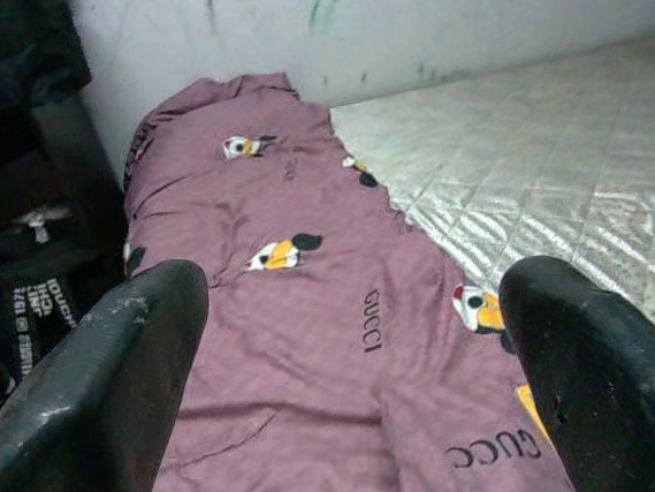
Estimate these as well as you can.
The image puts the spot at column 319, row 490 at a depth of 39cm.
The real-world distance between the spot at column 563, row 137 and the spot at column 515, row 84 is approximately 39cm.
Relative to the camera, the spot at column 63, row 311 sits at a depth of 97cm.
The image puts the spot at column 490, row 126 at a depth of 107cm.
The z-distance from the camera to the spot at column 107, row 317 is 7cm.
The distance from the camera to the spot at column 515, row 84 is 129cm.
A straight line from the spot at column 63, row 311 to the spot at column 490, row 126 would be 101cm long.
